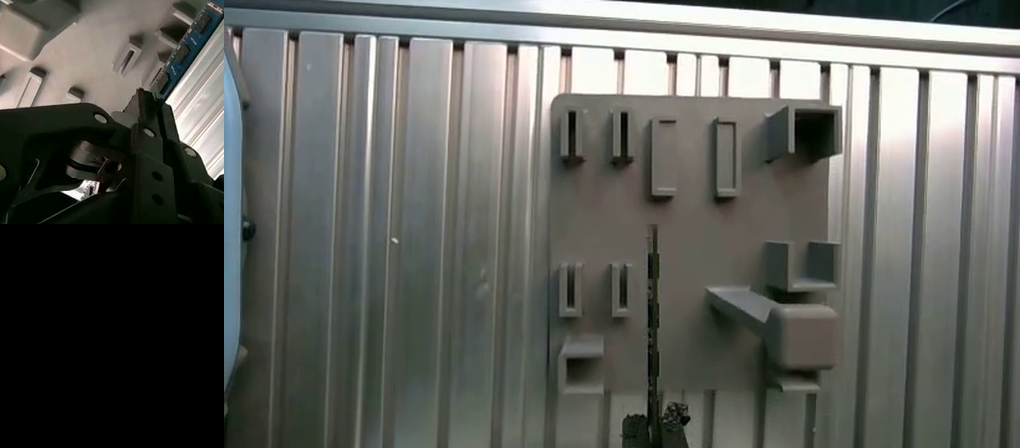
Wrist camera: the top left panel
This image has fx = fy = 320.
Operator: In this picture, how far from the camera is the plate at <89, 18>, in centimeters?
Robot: 33.8
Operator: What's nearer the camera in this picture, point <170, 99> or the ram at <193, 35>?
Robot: ram at <193, 35>
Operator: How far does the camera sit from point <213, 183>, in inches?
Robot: 4.8
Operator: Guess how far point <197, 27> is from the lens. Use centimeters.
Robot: 15.2
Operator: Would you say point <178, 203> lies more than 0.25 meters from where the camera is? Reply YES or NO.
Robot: NO
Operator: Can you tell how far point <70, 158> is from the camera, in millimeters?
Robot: 113
